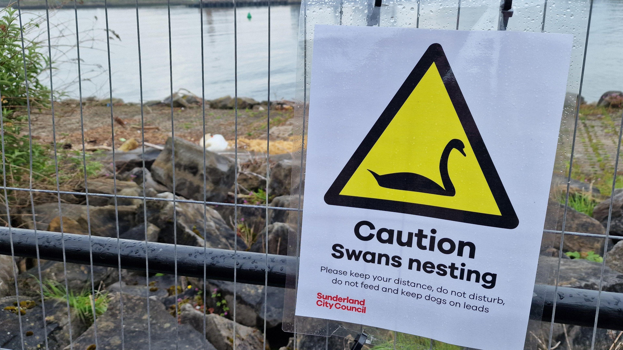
Work out whether the green weed at 79,300 or the yellow warning triangle at 425,155 is the more distant one.
a) the yellow warning triangle b) the green weed
b
Any idea how wide the yellow warning triangle at 425,155 is? Round it.
0.2 m
Using depth, how far is the rock at 80,216 from the green weed at 79,300?
a) 0.6 m b) 0.3 m c) 1.1 m d) 0.2 m
b
Depth of the rock at 80,216 from the viewer?
a) 7.4 m b) 4.8 m c) 3.1 m d) 2.0 m
d
